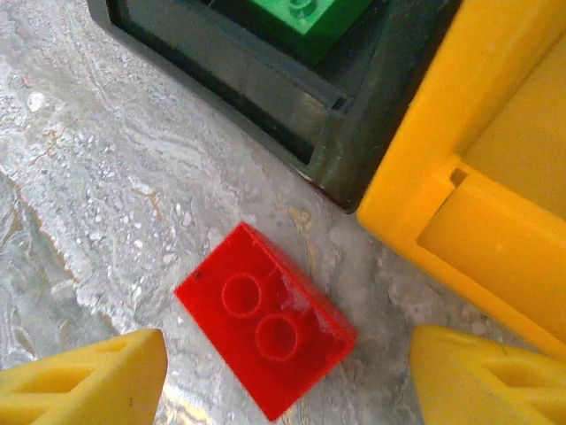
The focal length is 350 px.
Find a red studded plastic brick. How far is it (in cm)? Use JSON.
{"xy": [279, 334], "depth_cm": 10.0}
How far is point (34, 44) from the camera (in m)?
0.179
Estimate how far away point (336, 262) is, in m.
0.118
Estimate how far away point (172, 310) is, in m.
0.132
